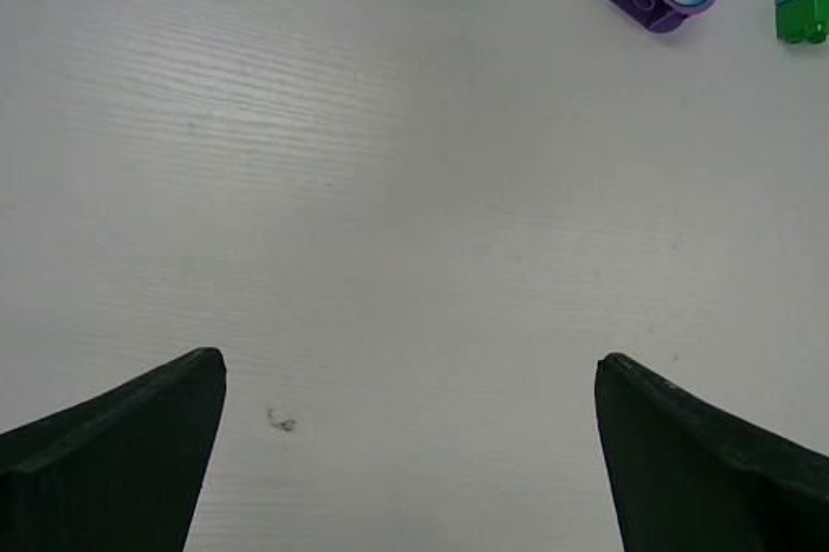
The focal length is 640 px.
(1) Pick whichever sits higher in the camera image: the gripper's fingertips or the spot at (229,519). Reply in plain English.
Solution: The gripper's fingertips are higher in the camera image.
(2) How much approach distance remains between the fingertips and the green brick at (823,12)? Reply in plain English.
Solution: The green brick at (823,12) is 0.278 metres ahead.
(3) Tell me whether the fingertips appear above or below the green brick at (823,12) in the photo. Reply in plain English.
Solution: In the photo, the fingertips are below the green brick at (823,12).
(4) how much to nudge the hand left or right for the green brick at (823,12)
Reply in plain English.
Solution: I'd say 0.234 metres to the right.
